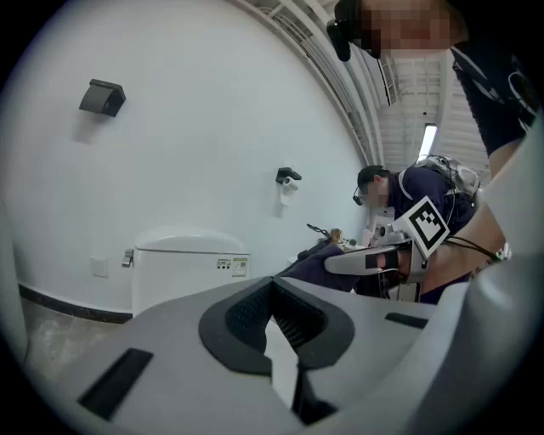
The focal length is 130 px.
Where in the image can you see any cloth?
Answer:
[317, 260]
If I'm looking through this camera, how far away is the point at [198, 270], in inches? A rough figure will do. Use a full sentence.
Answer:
The point at [198, 270] lies at roughly 13in from the camera.
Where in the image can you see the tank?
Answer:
[183, 268]
